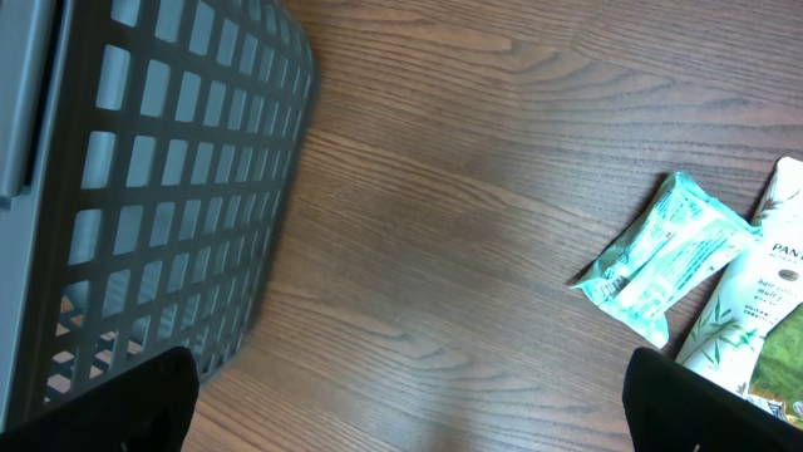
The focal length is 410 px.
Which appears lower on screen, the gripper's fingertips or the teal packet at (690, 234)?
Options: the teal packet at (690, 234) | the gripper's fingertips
the gripper's fingertips

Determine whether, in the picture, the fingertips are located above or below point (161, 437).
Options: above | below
above

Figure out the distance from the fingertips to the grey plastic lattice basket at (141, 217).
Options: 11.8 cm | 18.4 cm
18.4 cm

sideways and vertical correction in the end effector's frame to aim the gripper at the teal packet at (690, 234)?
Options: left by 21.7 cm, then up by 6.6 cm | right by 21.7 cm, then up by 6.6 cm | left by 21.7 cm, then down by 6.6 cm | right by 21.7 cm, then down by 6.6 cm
right by 21.7 cm, then down by 6.6 cm

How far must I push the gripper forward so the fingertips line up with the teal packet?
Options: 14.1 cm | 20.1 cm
20.1 cm

